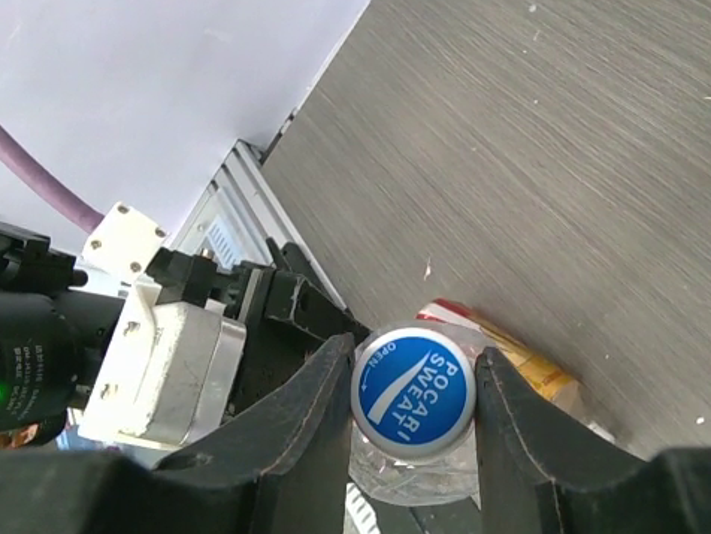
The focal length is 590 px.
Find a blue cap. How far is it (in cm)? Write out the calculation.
Position in the image: (413, 383)
Opposite edges: (413, 328), (413, 459)
Apparent size = 459 − 328 = 131 px
Actual size ≈ 2.9 cm
Distance from the camera = focal length × actual size ÷ apparent size = 590 × 2.9 ÷ 131 = 13.1 cm
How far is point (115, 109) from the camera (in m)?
0.702
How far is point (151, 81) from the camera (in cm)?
70.2
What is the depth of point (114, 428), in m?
0.173
